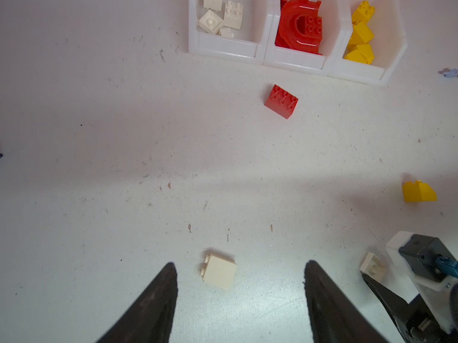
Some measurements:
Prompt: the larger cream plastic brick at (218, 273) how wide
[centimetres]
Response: Somewhere near 3.9 centimetres.

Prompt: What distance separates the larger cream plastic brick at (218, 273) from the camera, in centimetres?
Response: Looks like 26.1 centimetres.

